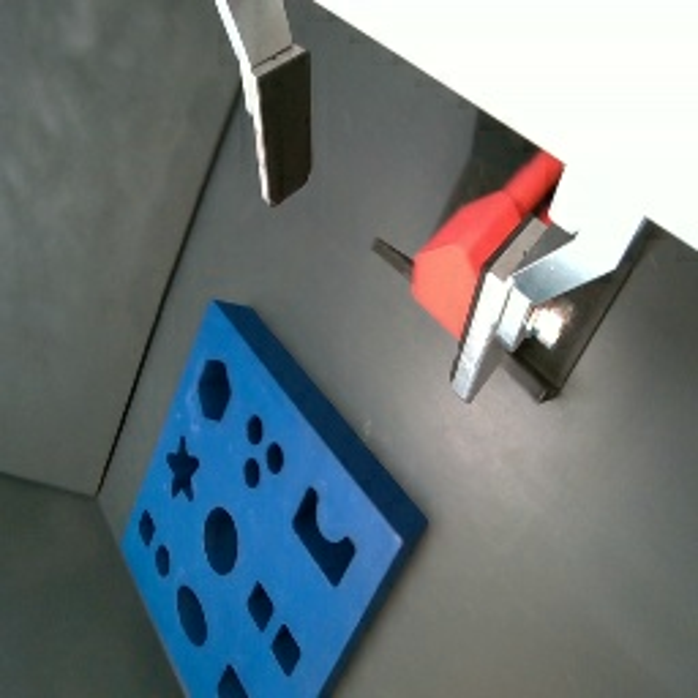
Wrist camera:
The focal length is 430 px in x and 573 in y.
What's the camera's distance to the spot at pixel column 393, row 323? 342 mm.
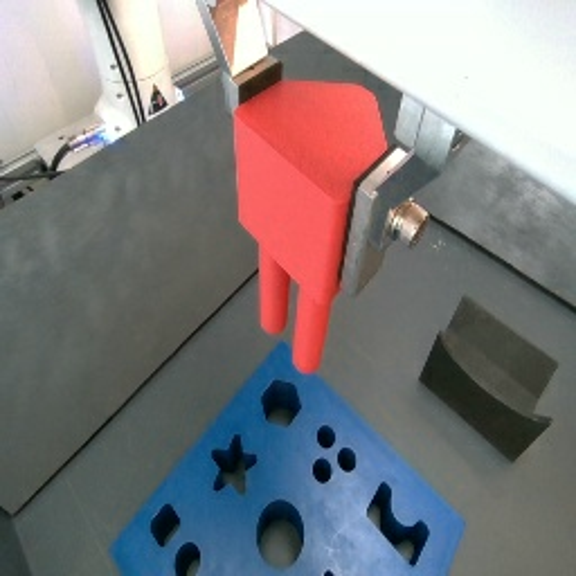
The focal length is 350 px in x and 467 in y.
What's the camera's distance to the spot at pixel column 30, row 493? 375 mm.
